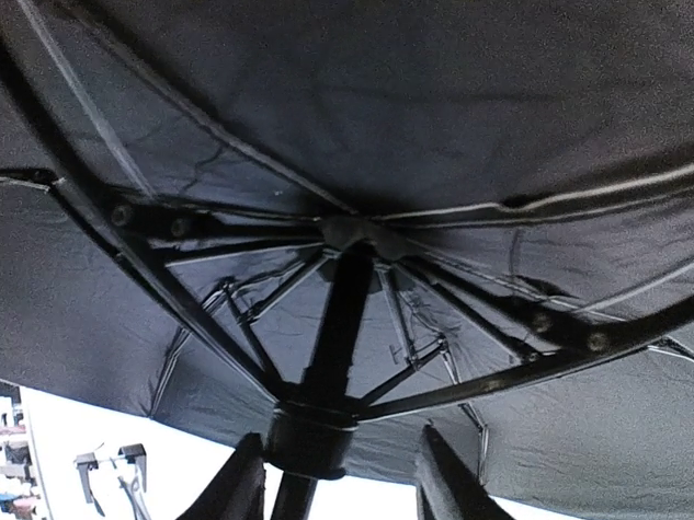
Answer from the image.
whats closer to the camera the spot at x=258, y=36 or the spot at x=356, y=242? the spot at x=258, y=36
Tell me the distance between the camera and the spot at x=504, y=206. approx. 112 millimeters
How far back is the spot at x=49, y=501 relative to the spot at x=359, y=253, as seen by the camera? approx. 375 millimeters
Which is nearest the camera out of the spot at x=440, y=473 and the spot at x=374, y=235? the spot at x=440, y=473
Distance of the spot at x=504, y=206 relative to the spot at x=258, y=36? approx. 89 millimeters
